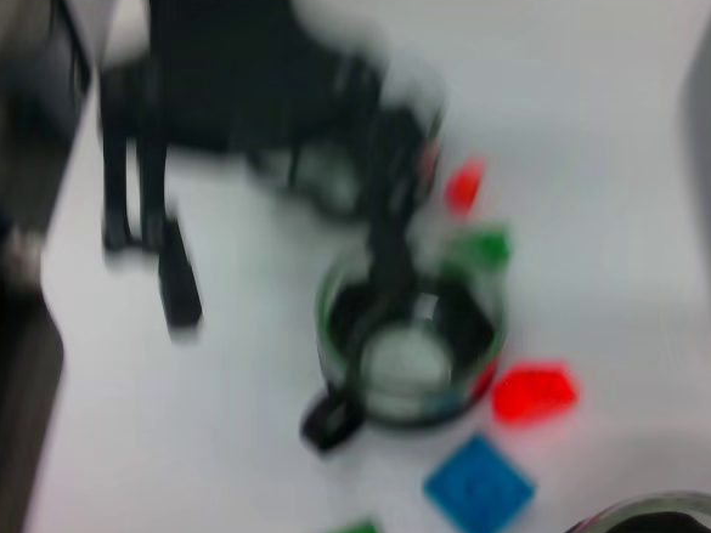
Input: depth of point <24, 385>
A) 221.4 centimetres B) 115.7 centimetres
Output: B)
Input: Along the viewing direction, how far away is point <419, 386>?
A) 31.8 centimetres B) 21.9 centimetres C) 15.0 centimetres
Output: A)
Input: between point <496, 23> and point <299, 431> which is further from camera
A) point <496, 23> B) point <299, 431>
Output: A)
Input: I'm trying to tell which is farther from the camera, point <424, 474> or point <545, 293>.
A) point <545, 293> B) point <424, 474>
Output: A)
